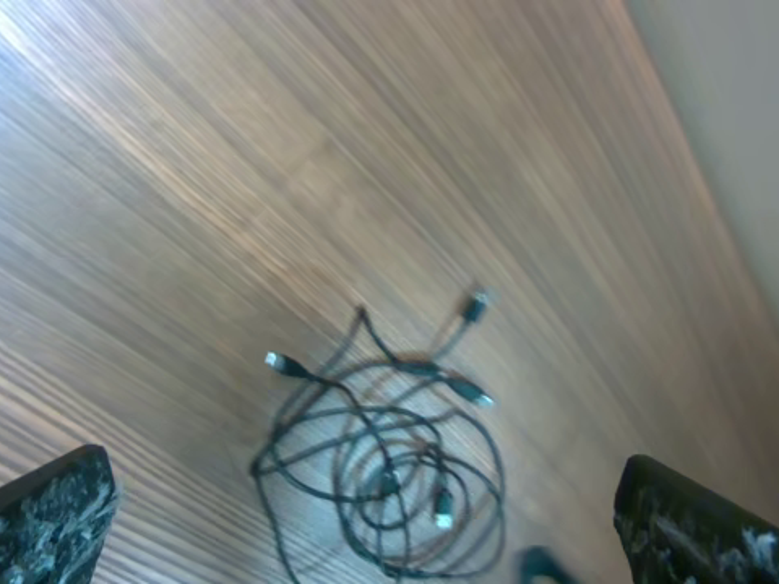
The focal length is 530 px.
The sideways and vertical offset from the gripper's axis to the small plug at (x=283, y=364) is 0.062 meters left and 0.131 meters down.
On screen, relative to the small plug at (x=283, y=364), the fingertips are lower.
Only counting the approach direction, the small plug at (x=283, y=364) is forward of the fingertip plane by 0.234 meters.
